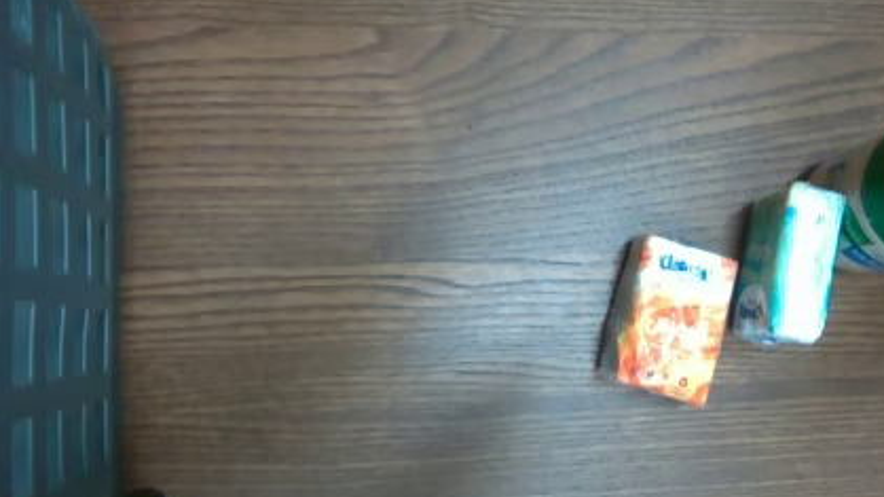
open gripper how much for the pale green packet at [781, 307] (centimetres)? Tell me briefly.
The span of the pale green packet at [781, 307] from edge to edge is 4.6 cm.
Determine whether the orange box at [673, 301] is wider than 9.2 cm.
No.
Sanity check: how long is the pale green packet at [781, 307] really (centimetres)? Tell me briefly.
Taking its longest dimension, the pale green packet at [781, 307] measures about 7.6 cm.
